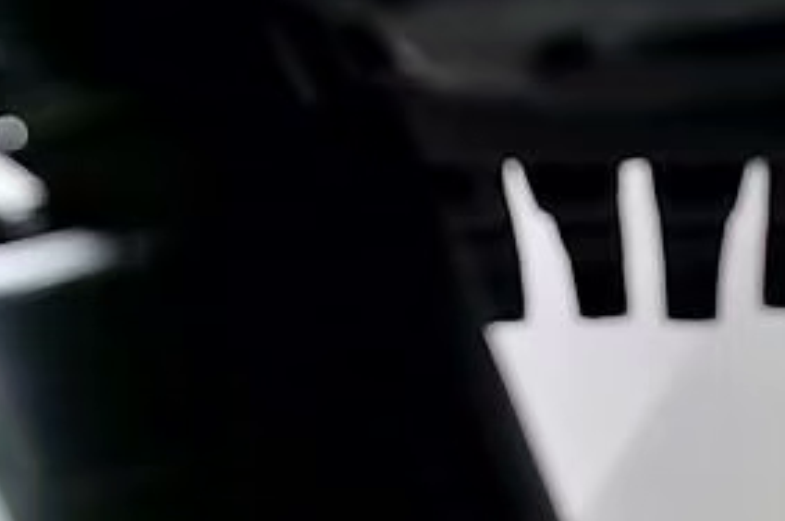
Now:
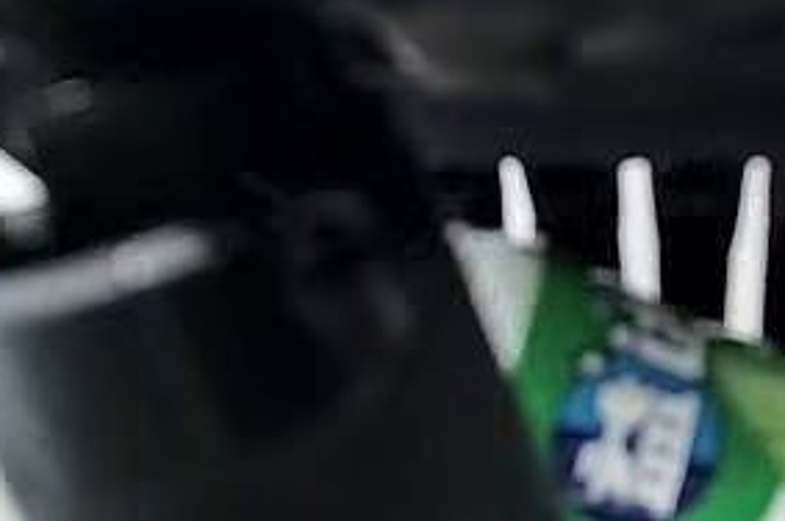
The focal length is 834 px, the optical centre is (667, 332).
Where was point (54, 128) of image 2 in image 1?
on the gripper
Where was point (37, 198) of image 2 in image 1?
on the gripper
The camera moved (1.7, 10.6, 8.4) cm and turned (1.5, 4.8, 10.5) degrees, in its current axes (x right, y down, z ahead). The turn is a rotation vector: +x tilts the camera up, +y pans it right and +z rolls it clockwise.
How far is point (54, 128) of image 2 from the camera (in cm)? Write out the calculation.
Match in image 1: it moves with the camera, so can't triangulate
Estimated depth ≈ 5.3 cm
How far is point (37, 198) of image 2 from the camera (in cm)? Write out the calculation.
Match in image 1: it moves with the camera, so can't triangulate
Estimated depth ≈ 5.5 cm
